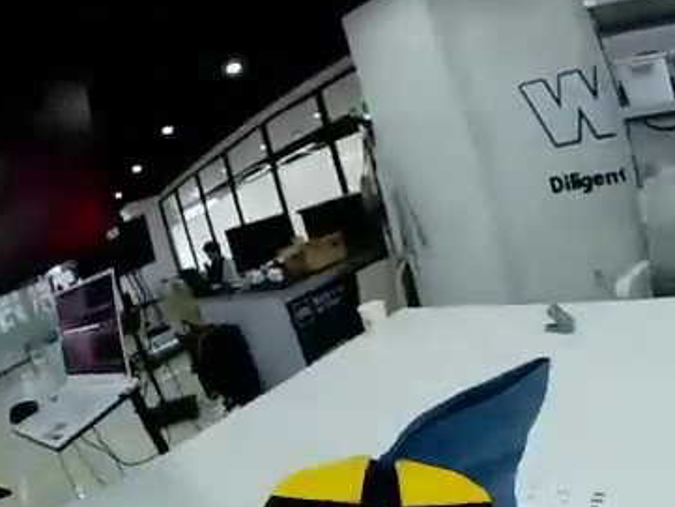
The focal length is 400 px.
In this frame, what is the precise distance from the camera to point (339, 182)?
4.087m

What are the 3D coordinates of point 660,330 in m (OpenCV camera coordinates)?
(0.595, 0.133, 0.540)

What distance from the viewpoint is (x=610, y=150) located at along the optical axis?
1940 mm

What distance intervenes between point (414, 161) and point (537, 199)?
87.4 centimetres

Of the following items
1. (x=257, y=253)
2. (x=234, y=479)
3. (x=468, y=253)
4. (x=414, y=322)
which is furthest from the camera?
(x=257, y=253)

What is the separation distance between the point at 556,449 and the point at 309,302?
2.092m

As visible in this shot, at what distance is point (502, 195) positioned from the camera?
2488 millimetres

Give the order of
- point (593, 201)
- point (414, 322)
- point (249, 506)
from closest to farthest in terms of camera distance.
point (249, 506), point (414, 322), point (593, 201)

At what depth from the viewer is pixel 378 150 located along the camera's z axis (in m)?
2.683

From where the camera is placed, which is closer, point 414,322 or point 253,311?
point 414,322

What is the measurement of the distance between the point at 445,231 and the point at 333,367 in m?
1.894

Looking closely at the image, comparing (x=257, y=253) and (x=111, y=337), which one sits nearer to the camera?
(x=111, y=337)

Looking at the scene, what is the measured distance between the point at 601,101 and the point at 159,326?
5.100m

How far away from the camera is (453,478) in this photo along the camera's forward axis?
86mm

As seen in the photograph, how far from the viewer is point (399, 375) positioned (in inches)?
29.93

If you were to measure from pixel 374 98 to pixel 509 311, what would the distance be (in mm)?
2200

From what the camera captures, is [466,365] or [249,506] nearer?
[249,506]

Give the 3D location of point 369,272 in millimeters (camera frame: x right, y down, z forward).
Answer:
(216, 127, 2669)

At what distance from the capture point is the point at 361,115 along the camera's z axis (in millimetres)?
3699

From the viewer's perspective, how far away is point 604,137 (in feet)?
6.369

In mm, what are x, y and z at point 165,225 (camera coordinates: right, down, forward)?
(-2741, -472, 5866)

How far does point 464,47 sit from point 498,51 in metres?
0.249

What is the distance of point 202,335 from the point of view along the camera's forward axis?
2.665m
